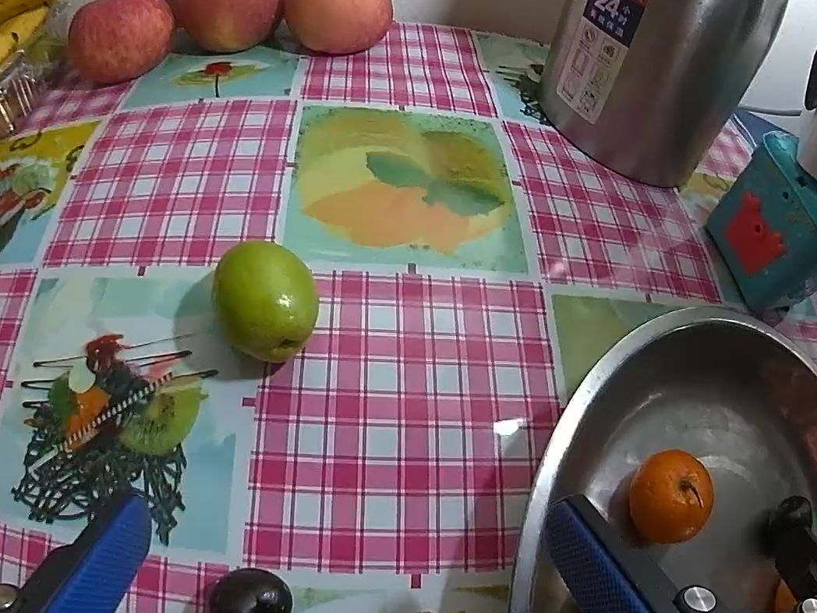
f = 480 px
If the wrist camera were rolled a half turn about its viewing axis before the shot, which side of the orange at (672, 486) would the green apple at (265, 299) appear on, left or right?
right
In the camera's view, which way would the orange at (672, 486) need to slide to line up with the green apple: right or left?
left
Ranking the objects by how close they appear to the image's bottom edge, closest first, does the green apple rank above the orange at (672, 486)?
no
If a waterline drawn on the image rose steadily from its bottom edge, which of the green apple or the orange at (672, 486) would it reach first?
the orange
